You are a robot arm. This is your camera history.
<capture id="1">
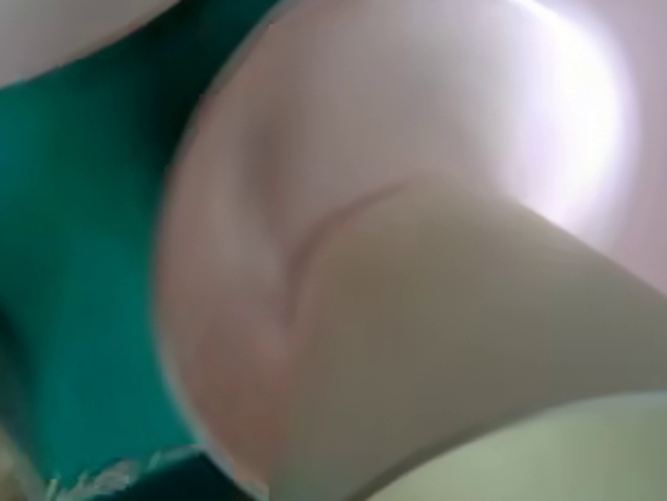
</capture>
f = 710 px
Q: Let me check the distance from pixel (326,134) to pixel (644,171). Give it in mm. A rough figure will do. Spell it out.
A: sixty-two millimetres
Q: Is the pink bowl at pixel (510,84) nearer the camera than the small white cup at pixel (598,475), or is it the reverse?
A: the small white cup
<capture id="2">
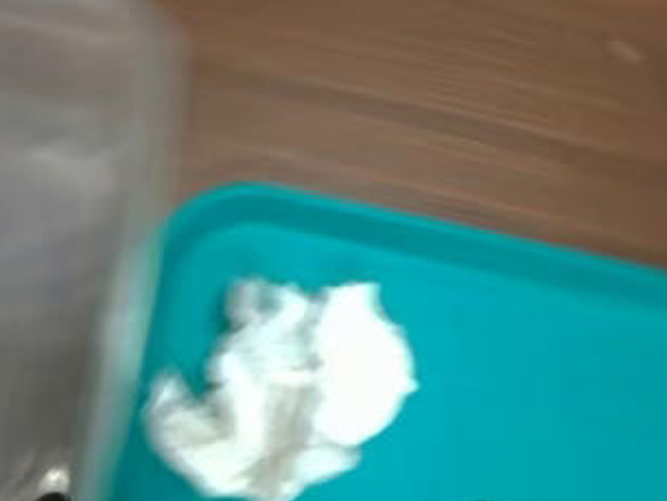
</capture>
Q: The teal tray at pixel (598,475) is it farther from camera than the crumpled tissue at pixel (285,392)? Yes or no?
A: yes
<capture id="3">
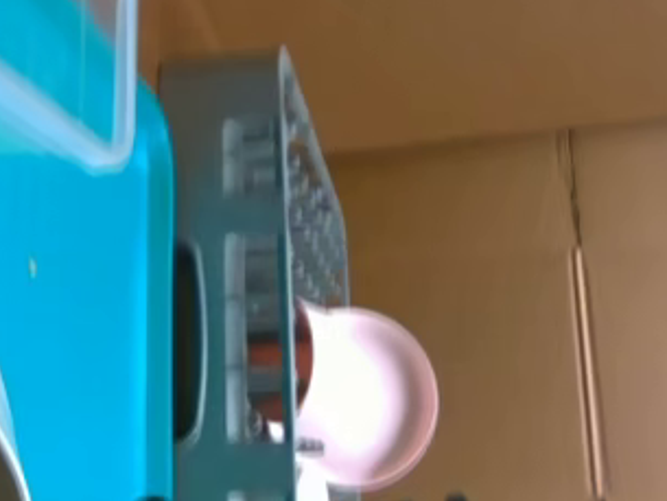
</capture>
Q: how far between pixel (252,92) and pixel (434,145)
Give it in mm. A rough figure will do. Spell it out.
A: six hundred seventy-eight millimetres
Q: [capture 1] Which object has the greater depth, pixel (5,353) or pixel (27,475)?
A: pixel (5,353)
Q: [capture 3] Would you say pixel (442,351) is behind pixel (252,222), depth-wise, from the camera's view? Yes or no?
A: yes
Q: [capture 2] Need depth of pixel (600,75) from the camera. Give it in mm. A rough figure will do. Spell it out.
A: three hundred sixty-seven millimetres
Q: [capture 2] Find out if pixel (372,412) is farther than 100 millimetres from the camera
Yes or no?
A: yes
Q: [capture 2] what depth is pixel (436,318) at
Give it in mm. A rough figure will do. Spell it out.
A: three hundred seventeen millimetres
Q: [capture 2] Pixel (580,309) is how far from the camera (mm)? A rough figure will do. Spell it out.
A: three hundred thirty-five millimetres
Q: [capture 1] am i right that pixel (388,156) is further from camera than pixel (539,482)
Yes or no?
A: yes
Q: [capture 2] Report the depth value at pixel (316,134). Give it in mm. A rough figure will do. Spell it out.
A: three hundred twenty-two millimetres
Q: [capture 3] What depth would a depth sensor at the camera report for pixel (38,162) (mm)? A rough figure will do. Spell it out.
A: three hundred sixty millimetres
